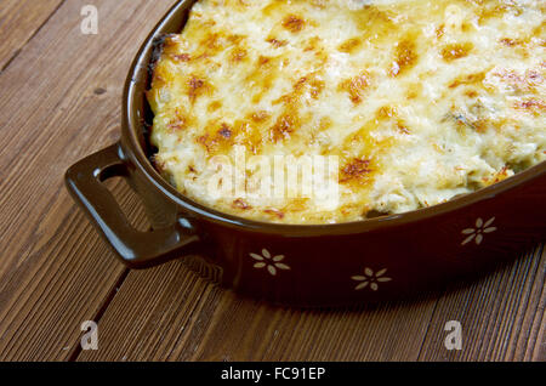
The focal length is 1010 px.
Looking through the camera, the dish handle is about 535 mm away.
